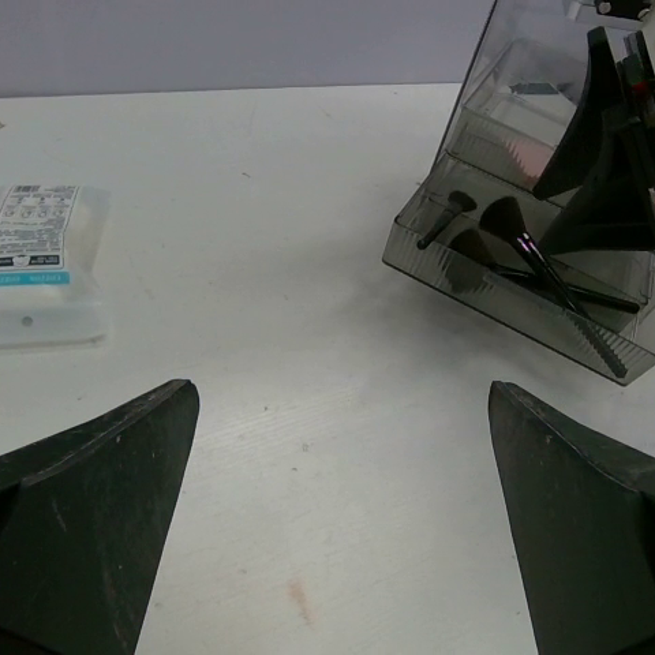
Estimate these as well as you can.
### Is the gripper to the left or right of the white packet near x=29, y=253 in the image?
right

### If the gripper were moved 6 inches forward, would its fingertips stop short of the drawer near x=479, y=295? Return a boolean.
true

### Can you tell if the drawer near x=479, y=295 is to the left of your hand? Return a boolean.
false

